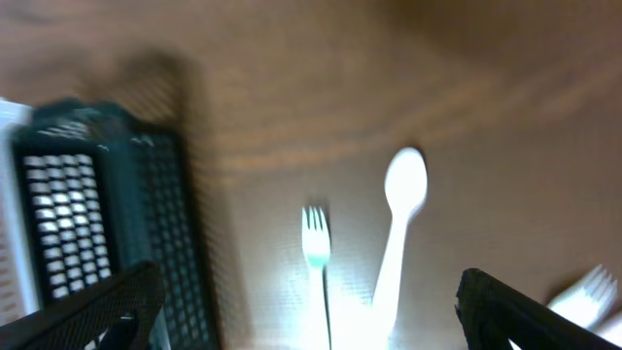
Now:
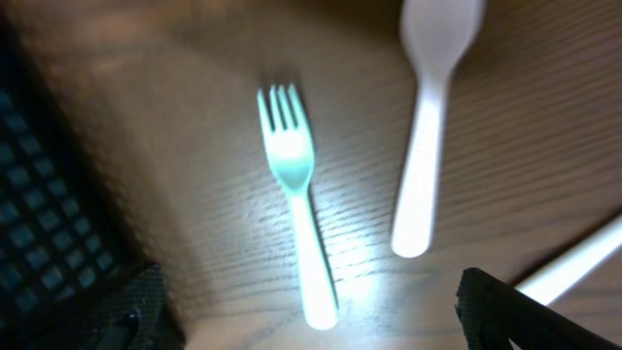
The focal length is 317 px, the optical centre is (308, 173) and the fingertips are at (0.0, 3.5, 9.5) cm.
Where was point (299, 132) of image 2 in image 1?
[323, 233]
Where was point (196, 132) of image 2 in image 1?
[266, 221]
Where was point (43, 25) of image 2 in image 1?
[201, 155]
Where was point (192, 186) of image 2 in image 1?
[255, 252]
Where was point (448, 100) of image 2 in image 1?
[409, 232]
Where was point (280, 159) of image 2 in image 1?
[309, 248]
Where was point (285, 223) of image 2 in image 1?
[305, 286]
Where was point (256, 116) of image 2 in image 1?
[300, 219]
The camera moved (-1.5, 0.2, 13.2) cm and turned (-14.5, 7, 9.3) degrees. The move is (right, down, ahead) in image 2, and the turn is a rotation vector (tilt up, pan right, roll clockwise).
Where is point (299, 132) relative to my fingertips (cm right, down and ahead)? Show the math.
Match in image 1: (323, 233)
Lens distortion: small, but the parallax is too slight for a reliable depth
Estimated depth ≈ 16.9 cm
Right of the camera = (x − centre x) × depth ÷ focal length = (299 − 308) × 16.9 ÷ 317 = -0.5 cm
Down from the camera = (y − centre y) × depth ÷ focal length = (132 − 173) × 16.9 ÷ 317 = -2.2 cm
From the fingertips = (right, down, depth) − fingertips = (-0.5, -2.2, 16.9) − (0.0, 3.5, 9.5) = (-0.5, -5.7, 7.4) cm
If I closed now, would that point be between the fingertips? no
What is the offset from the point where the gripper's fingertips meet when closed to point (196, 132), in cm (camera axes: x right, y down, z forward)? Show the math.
Match in image 1: (266, 221)
Lens distortion: small, but the parallax is too slight for a reliable depth
Estimated depth ≈ 17.7 cm
Right of the camera = (x − centre x) × depth ÷ focal length = (196 − 308) × 17.7 ÷ 317 = -6.3 cm
Down from the camera = (y − centre y) × depth ÷ focal length = (132 − 173) × 17.7 ÷ 317 = -2.3 cm
From the fingertips = (right, down, depth) − fingertips = (-6.3, -2.3, 17.7) − (0.0, 3.5, 9.5) = (-6.3, -5.8, 8.2) cm
If I closed now, would that point be between the fingertips? no
